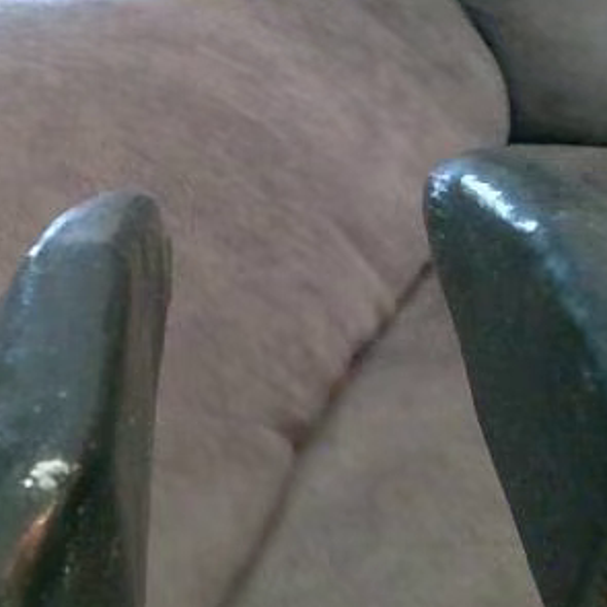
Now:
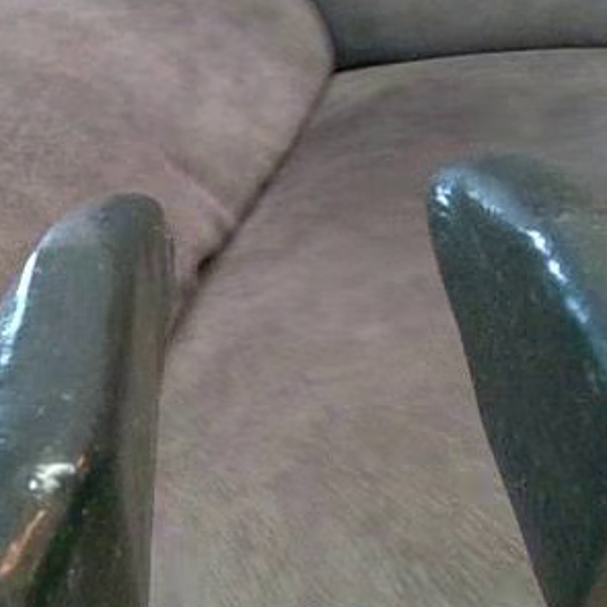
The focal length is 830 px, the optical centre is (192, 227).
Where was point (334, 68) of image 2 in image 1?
[508, 140]
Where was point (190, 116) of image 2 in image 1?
[366, 180]
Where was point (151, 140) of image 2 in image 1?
[324, 205]
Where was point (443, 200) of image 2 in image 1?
on the gripper
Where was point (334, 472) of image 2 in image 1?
out of view
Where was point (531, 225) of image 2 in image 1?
on the gripper
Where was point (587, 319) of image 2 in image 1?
on the gripper
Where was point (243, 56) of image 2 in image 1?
[425, 116]
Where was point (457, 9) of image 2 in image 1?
out of view
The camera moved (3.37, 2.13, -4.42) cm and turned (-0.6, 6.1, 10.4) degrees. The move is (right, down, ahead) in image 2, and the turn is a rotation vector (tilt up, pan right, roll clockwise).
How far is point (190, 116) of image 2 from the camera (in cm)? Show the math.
Same point in image 1: (366, 180)
Lens distortion: small
With the camera's turn undone = (366, 180) rotated by (0.6, -6.1, -10.4) degrees = (264, 150)
Parallax in x = 264 − 190 = 74 px
Pixels from centre = 264 − 192 = 72 px
Depth = (focal length × move right − pixels from centre × move ahead) / parallax = (830 × 3.37 − 72 × (-4.42)) / 74 = (2797.1 − (-318.24)) / 74 = 3115.34 / 74 = 42.1 cm
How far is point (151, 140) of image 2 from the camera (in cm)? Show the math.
Same point in image 1: (324, 205)
Lens distortion: small
With the camera's turn undone = (324, 205) rotated by (0.6, -6.1, -10.4) degrees = (228, 181)
Parallax in x = 228 − 151 = 77 px
Pixels from centre = 228 − 192 = 36 px
Depth = (focal length × move right − pixels from centre × move ahead) / parallax = (830 × 3.37 − 36 × (-4.42)) / 77 = (2797.1 − (-159.12)) / 77 = 2956.22 / 77 = 38.4 cm
